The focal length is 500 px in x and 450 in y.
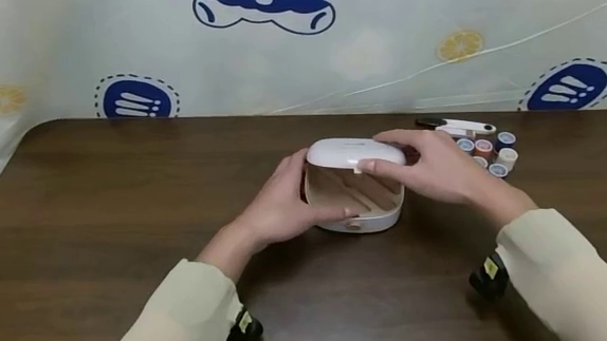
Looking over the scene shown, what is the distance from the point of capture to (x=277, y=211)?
526 mm

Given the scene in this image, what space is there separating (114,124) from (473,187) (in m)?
0.557

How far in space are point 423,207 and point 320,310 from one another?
0.195 metres

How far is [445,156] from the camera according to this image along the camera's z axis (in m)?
0.523

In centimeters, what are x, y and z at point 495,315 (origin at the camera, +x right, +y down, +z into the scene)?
(19.7, 16.2, 53.9)

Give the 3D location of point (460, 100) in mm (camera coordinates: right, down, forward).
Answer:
(238, -118, 739)

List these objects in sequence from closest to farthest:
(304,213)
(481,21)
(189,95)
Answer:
1. (304,213)
2. (481,21)
3. (189,95)

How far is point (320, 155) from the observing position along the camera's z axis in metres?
0.579

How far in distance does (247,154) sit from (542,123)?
466mm

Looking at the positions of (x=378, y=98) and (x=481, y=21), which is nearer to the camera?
(x=481, y=21)

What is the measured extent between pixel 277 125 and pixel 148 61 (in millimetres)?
225

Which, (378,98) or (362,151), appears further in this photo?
(378,98)

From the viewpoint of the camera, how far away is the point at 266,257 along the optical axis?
1.952ft

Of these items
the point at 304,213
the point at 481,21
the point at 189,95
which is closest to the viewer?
the point at 304,213

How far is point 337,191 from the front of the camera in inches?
23.95

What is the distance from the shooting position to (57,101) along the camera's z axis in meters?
0.738

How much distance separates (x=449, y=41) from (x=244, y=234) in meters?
0.376

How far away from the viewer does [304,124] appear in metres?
0.796

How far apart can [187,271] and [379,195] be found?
24.8 centimetres

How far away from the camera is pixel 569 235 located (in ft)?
1.459

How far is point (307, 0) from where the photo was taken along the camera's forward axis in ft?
1.895

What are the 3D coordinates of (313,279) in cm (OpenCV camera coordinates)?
(1.2, 13.0, 57.8)
